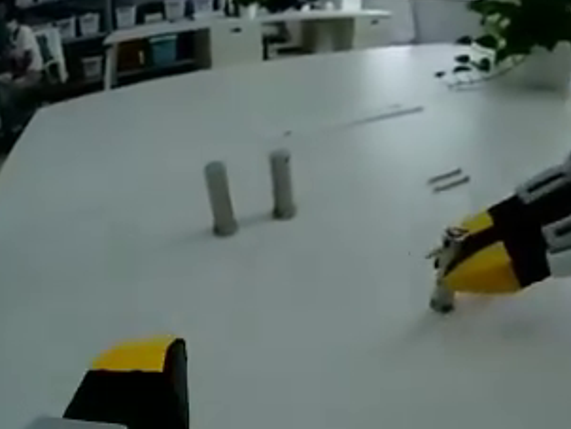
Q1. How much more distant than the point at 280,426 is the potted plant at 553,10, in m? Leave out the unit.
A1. 0.446

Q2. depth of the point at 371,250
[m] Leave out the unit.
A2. 0.334

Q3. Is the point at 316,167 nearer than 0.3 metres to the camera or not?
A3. No

